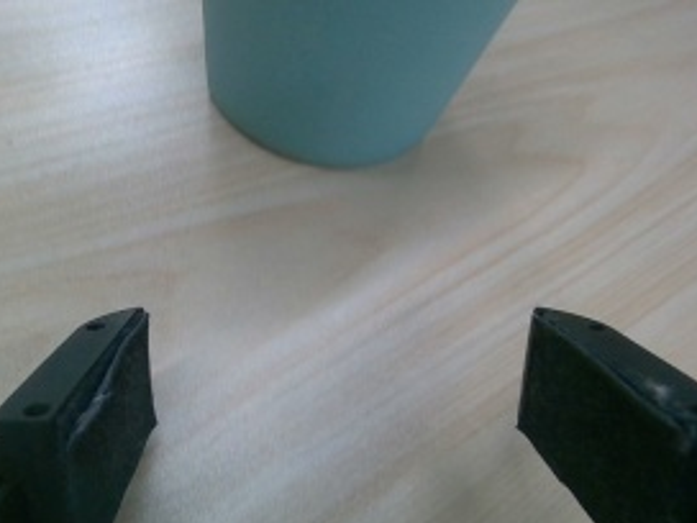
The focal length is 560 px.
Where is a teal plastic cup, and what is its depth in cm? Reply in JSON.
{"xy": [349, 78], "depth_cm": 12.4}
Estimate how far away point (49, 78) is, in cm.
15.0
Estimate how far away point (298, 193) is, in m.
0.146
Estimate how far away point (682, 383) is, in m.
0.073
